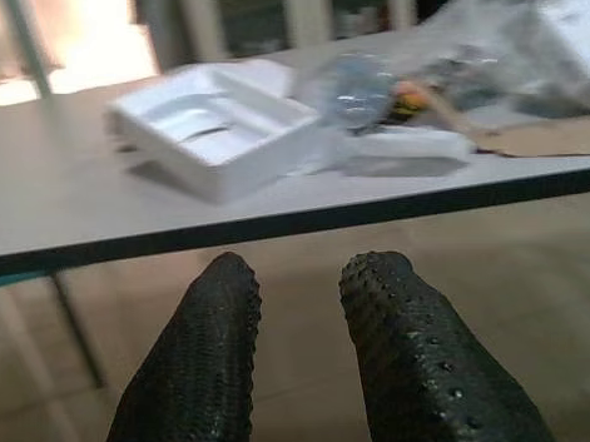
What is the true 3D distance from pixel column 177, row 351 to pixel column 254, row 92?
=> 0.376 meters
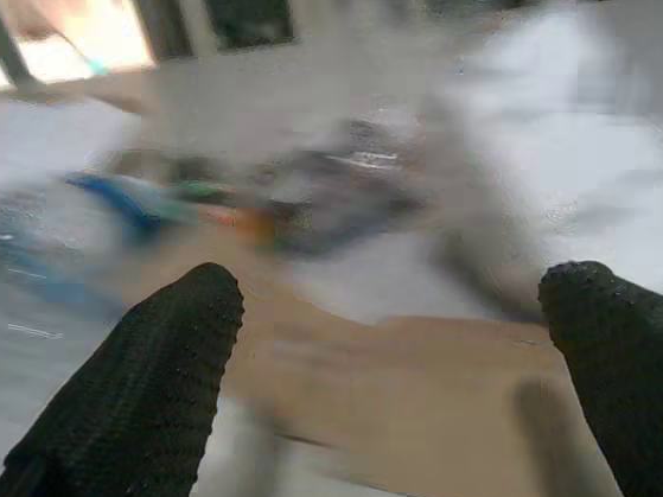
What is the true 3D distance from pixel column 491, row 380 to pixel column 50, row 239?
=> 0.157 meters
